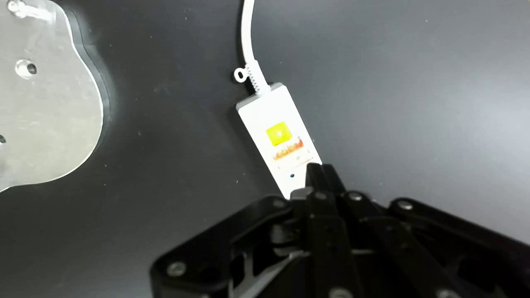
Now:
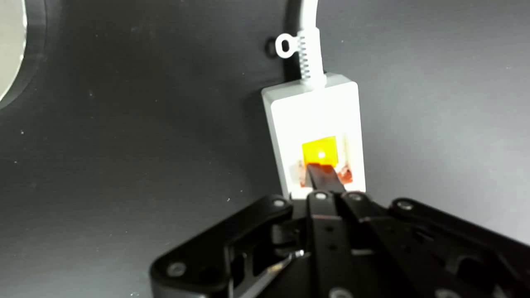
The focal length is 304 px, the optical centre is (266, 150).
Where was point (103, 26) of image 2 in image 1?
[137, 93]
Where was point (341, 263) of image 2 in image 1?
on the gripper
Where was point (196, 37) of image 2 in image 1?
[189, 84]
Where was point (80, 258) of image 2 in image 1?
[153, 240]
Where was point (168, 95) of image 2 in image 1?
[182, 122]
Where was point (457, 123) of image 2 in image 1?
[377, 91]
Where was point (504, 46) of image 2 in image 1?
[388, 33]
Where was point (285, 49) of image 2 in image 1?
[241, 77]
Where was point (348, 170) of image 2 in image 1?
[300, 140]
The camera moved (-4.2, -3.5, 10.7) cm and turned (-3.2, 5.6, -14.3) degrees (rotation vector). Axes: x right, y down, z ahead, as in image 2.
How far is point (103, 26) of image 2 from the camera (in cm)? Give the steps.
Match in image 1: (137, 93)
Lens distortion: small
Corrected for the turn = (137, 93) rotated by (3.2, -5.6, 14.3) degrees = (120, 36)
Parallax in x = 120 - 103 = 17 px
Pixels from centre = 120 - 266 = -146 px
Depth = (focal length · move right - pixels from centre · move ahead) / parallax = (304 · (-4.2) - (-146) · 10.7) / 17 = (-1276.8 - (-1562.2)) / 17 = 285.4 / 17 = 16.8 cm
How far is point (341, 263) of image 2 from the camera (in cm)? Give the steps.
Match in image 1: it moves with the camera, so can't triangulate
Depth ≈ 8.1 cm
